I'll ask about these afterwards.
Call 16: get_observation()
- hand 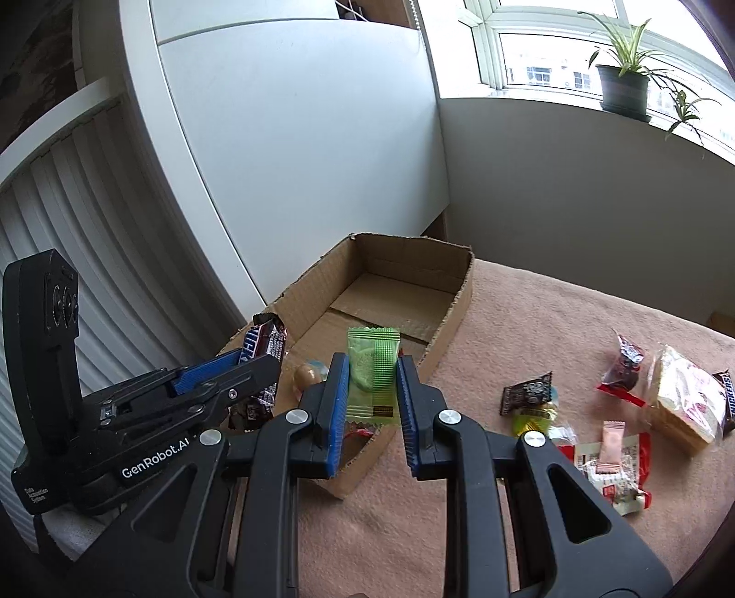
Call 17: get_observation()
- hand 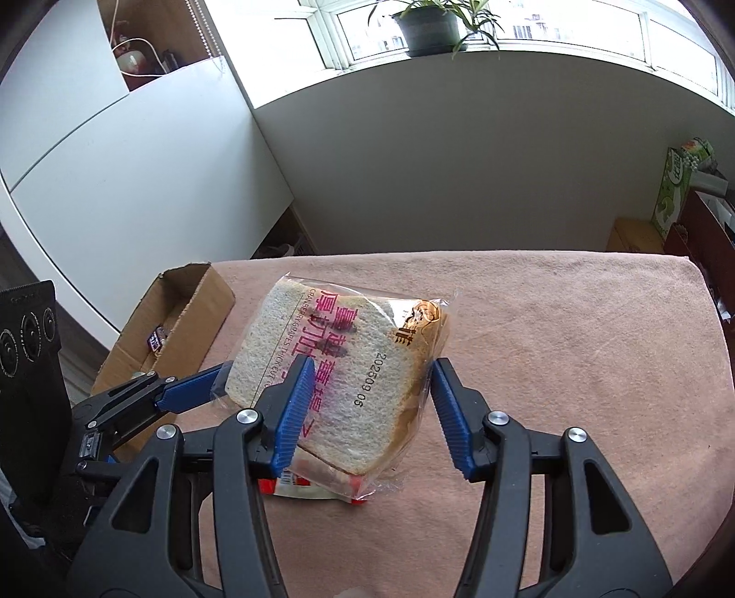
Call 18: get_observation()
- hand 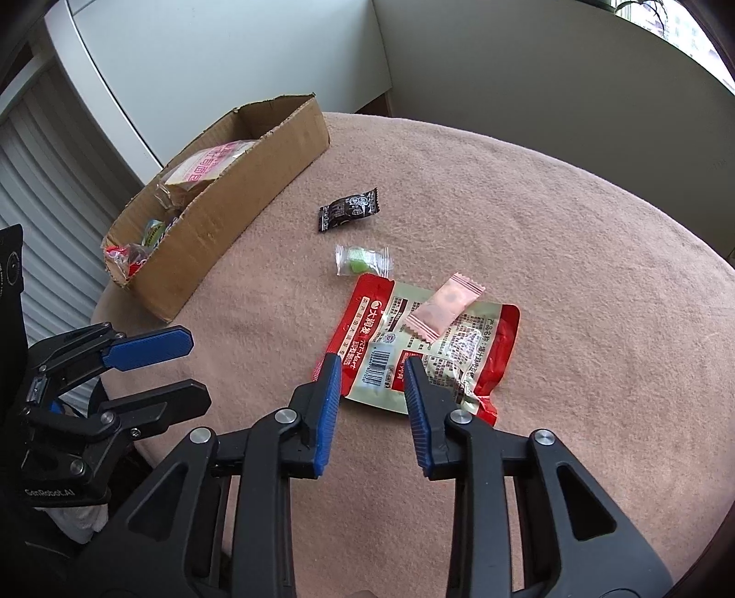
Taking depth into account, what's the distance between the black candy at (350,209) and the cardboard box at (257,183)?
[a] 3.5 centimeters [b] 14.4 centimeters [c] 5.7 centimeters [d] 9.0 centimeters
d
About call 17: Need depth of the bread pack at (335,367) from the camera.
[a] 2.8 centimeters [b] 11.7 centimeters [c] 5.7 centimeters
b
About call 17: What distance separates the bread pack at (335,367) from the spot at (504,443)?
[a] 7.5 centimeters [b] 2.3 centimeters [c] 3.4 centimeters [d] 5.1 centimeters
a
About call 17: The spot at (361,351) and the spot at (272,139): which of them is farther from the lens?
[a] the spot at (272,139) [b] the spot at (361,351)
a
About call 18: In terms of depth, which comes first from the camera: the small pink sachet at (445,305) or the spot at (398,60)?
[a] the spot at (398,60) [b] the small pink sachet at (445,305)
b
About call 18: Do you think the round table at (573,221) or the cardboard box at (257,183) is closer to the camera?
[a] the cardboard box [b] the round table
b
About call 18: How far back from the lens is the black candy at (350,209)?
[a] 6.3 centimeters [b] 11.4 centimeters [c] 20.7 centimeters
c
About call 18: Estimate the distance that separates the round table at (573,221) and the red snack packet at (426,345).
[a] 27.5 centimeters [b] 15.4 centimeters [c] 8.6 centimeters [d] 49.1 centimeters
b
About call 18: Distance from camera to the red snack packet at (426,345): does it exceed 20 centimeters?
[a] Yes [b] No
b
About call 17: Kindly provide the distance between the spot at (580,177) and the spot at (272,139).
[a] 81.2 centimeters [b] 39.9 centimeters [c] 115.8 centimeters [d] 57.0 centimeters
a
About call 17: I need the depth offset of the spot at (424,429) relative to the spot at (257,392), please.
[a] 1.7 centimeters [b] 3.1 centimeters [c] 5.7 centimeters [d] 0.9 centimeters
c
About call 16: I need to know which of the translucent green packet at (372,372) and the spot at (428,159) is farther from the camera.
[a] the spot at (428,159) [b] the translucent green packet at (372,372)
a
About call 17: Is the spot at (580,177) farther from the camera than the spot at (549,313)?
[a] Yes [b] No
a
